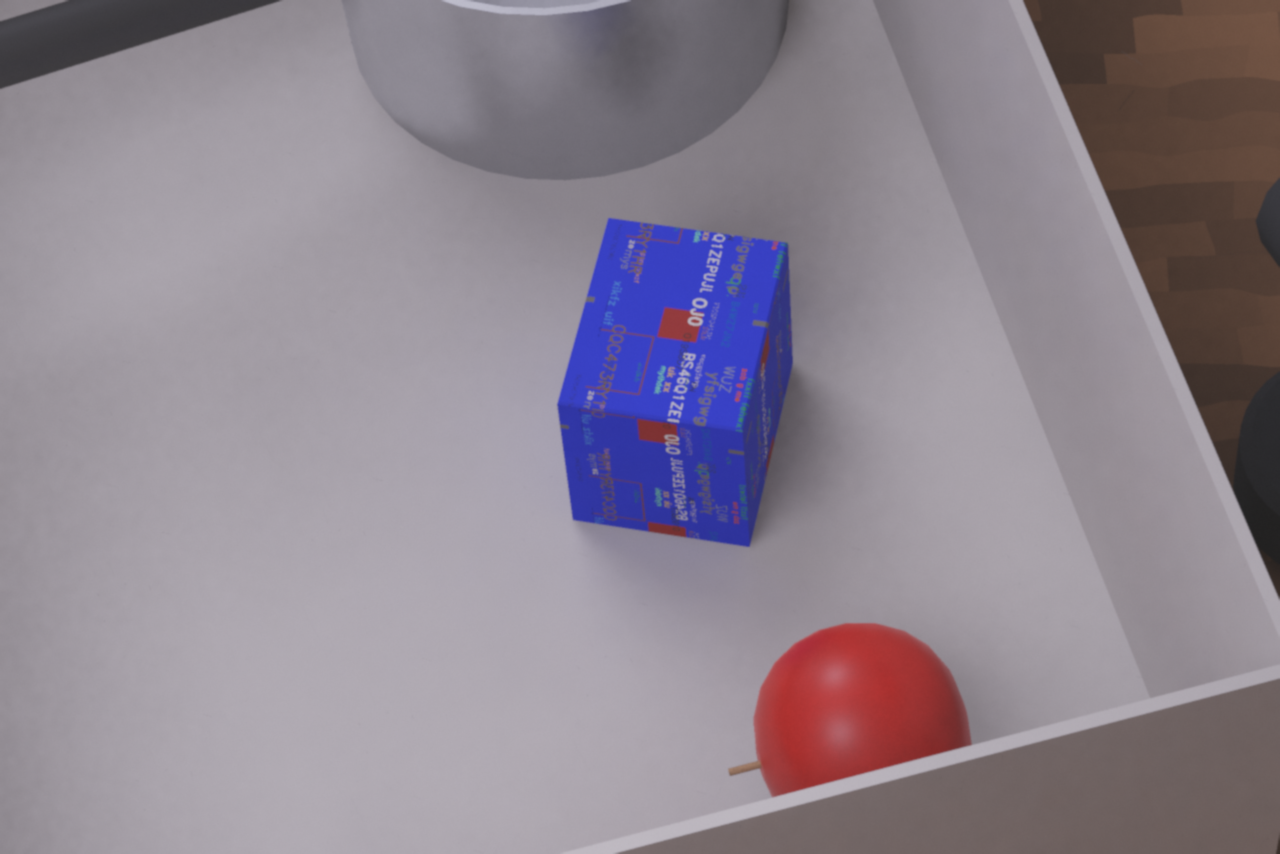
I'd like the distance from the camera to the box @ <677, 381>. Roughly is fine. Maybe 1.2 m.
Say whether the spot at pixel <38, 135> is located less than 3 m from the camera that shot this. Yes
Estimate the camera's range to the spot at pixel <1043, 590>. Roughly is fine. 1.2 m or so.
